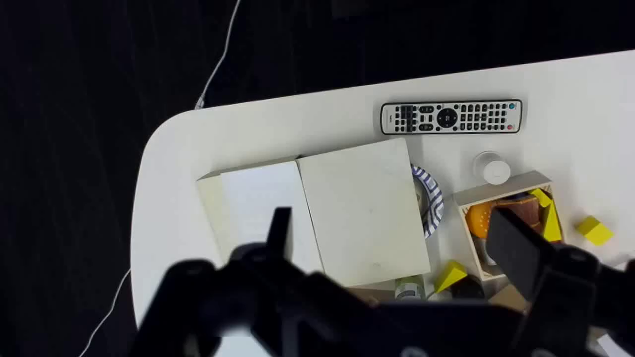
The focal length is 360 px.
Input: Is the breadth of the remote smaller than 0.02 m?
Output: No.
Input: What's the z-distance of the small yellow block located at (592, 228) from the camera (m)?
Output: Approx. 0.542 m.
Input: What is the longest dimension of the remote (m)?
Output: Approx. 0.202 m.
